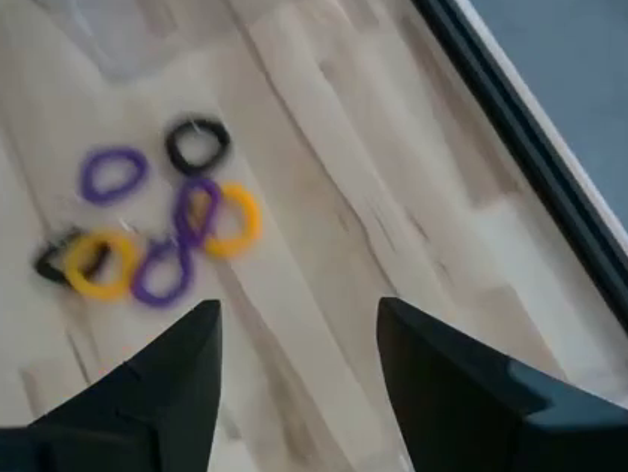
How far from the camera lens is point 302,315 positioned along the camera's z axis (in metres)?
0.35

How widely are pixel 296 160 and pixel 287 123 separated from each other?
32 mm

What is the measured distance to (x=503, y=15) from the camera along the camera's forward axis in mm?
1431

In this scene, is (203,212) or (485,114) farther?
(485,114)

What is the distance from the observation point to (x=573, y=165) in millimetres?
380

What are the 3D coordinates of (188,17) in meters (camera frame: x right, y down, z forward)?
(-0.107, -0.186, 0.406)

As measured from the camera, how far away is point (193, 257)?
0.36 meters

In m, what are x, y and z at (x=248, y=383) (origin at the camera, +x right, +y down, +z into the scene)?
(-0.047, 0.104, 0.340)

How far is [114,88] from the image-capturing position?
15.27 inches

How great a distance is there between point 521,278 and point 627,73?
133.3cm

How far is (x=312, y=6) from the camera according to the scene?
413 mm

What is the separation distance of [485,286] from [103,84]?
1.114 feet

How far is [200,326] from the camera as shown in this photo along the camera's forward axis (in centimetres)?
8.8

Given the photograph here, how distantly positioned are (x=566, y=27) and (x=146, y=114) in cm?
142.3

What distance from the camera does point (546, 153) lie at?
1.241 ft

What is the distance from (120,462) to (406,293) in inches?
12.82

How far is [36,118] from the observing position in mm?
379

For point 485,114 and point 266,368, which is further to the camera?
point 485,114

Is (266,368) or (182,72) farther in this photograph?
(182,72)

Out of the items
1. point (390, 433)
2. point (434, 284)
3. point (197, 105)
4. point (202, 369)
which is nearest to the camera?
point (202, 369)

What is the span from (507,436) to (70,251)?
0.36 m

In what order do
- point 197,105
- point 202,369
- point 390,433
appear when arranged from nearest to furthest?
point 202,369 < point 390,433 < point 197,105

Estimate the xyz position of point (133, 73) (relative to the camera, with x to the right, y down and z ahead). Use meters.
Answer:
(-0.150, -0.135, 0.391)
